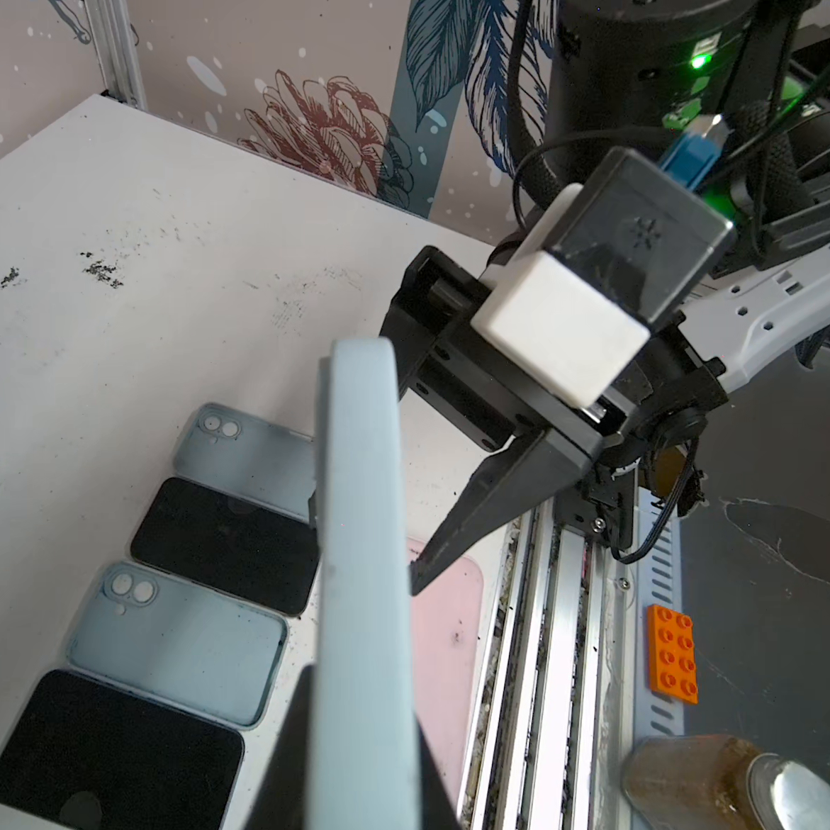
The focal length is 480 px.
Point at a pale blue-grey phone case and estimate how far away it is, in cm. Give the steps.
Location: (244, 456)
Opposite edges: (238, 497), (265, 421)
Apparent size = √((265 - 238)² + (497 - 421)²) = 81 px
Real size ≈ 7.3 cm
Distance = focal length × real size / apparent size = 480 × 7.3 / 81 = 43.3 cm
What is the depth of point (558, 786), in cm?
34.6
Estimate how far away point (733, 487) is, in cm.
49.6
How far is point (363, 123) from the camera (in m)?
0.658
